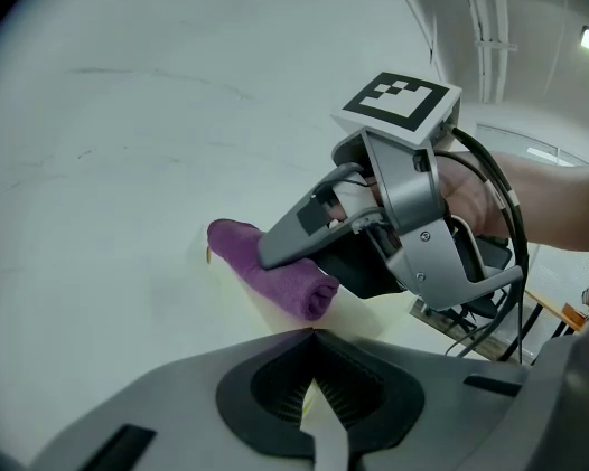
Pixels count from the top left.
Question: How far from the spot at <454, 278> is the spot at <321, 338>? Measure in mm. Just the number.
Answer: 95

Question: How far from the spot at <286, 231> is the spot at <365, 218>? Measure in mm. Just the number.
Answer: 61

Question: How far from the spot at <185, 304> is the spot at <396, 204>? Measure in mm. Just the number.
Answer: 260

Question: What's the depth of the spot at <396, 204> in this frame? Measure in mm. Just the number.
Answer: 91

Question: Is it the case that the spot at <286, 231> is closer to the camera than the spot at <321, 338>? (Y/N)
Answer: N.

